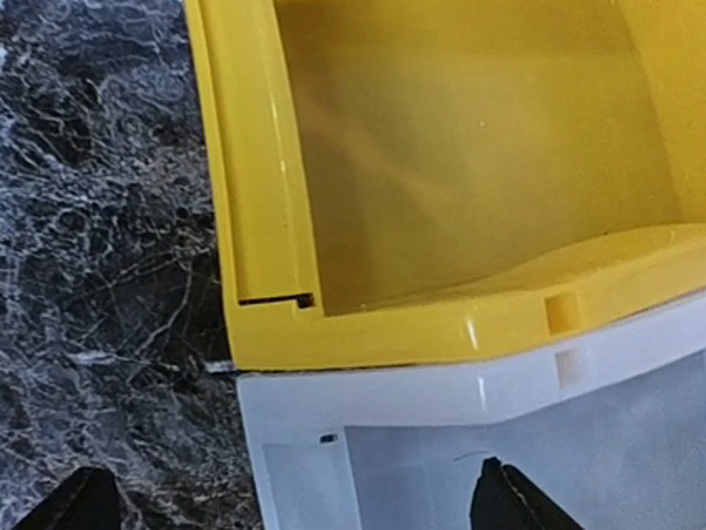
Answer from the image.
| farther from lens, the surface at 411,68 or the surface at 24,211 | the surface at 411,68 |
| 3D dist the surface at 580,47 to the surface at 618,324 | 13.5 centimetres |
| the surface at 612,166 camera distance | 19.0 centimetres |
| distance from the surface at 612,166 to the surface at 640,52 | 5.2 centimetres |
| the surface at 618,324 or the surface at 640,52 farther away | the surface at 640,52 |
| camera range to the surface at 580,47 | 19.2 centimetres |
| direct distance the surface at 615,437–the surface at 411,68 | 14.6 centimetres |
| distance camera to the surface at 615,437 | 18.4 centimetres |
